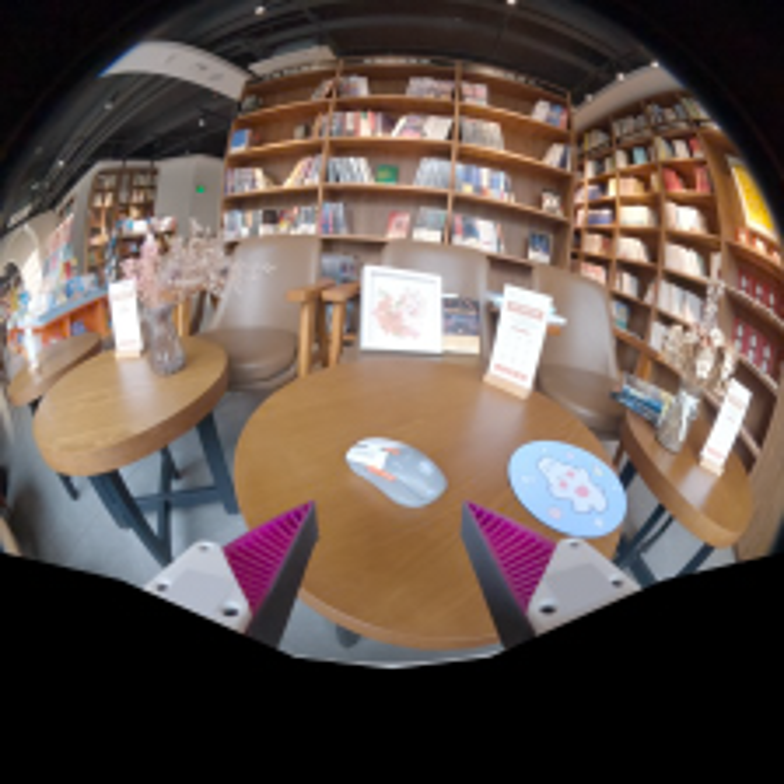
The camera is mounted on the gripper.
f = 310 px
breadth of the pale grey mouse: 57 mm
